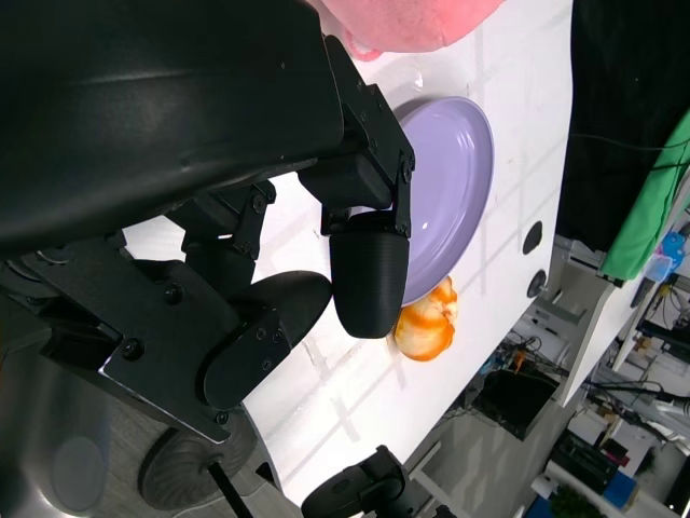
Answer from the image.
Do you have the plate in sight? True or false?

True

